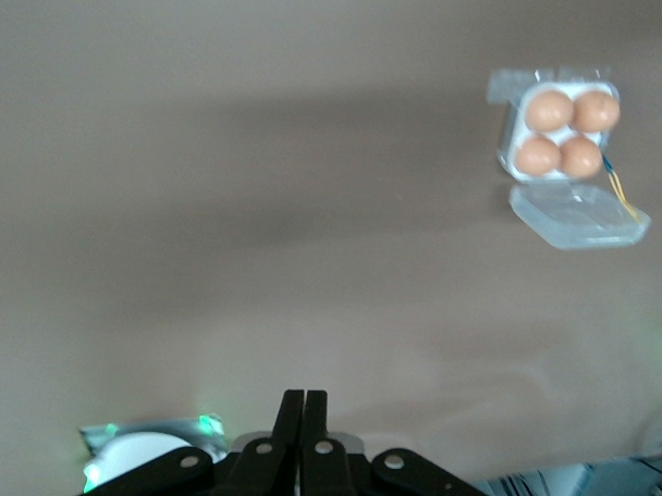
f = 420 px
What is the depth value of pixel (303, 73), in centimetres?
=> Around 40.1 cm.
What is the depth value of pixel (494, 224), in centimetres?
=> Around 51.5 cm.
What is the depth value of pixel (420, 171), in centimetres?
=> Around 46.8 cm.
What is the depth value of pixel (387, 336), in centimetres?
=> Around 58.8 cm.
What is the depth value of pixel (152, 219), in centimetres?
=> Around 45.5 cm.
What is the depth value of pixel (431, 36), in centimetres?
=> Around 39.8 cm.
